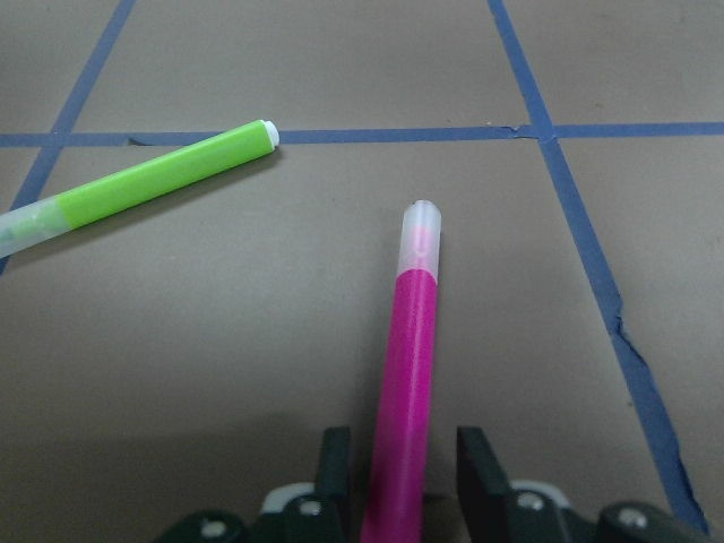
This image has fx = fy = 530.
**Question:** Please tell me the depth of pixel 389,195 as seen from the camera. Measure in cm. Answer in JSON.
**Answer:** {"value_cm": 23.5}

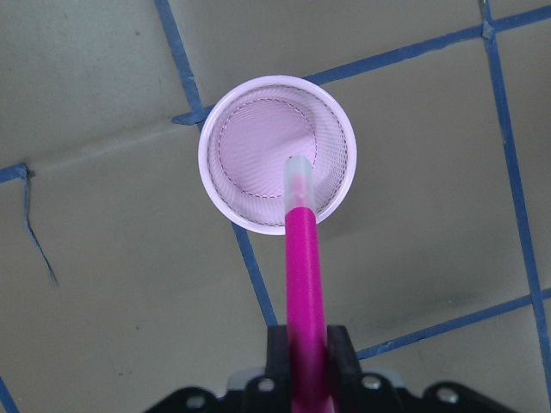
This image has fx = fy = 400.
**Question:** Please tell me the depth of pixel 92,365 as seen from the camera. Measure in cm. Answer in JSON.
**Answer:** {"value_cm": 34.4}

